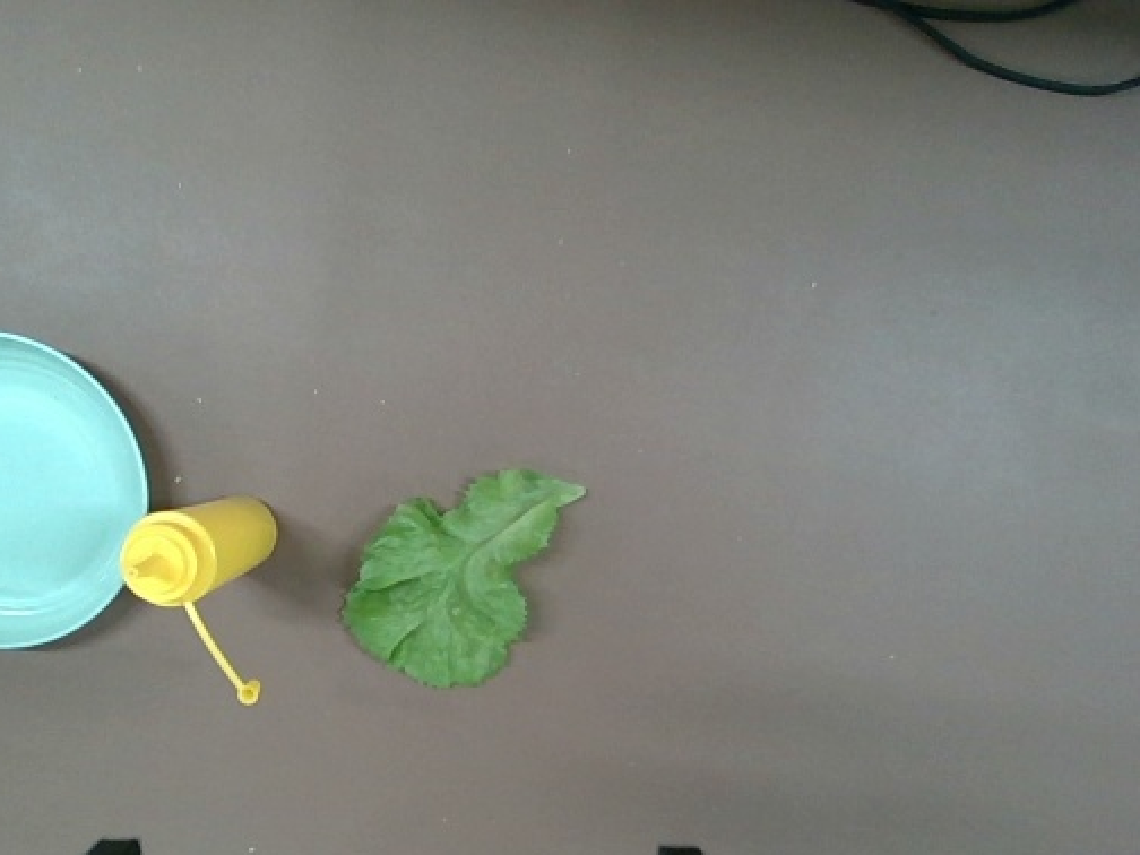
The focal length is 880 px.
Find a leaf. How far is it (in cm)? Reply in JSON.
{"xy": [437, 609], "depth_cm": 56.1}
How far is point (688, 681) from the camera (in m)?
0.574
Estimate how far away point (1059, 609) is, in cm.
56.2
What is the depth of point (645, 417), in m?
0.551
